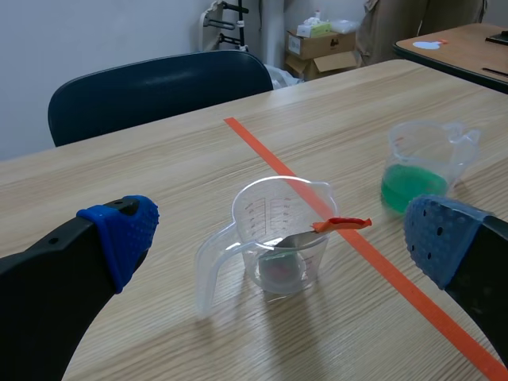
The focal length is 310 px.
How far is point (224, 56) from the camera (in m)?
0.652
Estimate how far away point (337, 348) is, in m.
0.267
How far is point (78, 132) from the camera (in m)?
0.542
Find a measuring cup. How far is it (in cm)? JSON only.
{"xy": [271, 210], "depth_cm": 32.3}
